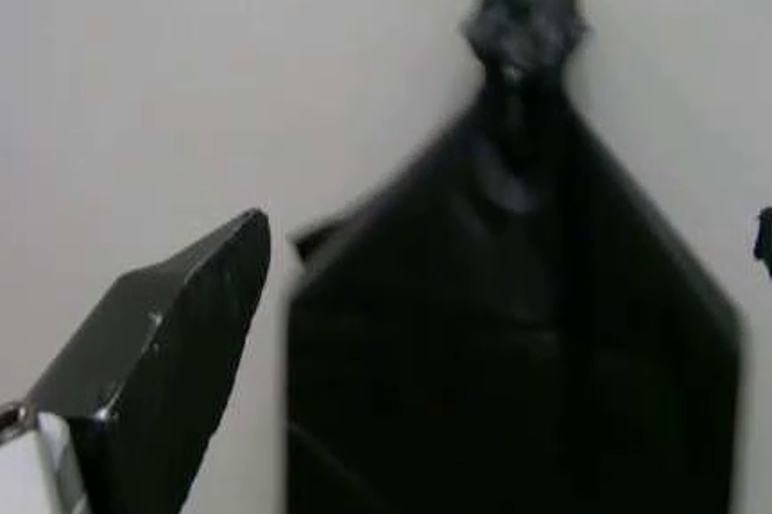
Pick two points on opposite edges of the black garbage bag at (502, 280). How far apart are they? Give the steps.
Actual span ≈ 26.8 cm
Edge pixels: (301, 280), (710, 280)
Apparent span = 710 − 301 = 409 px
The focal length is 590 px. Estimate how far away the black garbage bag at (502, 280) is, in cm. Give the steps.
Depth = focal length × actual span ÷ apparent span = 590 × 26.8 ÷ 409 = 38.7 cm
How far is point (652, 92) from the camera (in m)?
0.388
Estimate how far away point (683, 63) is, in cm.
38.2
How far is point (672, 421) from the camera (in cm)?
35.8
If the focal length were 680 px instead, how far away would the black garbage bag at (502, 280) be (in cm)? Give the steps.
Depth = focal length × actual span ÷ apparent span = 680 × 26.8 ÷ 409 = 44.6 cm
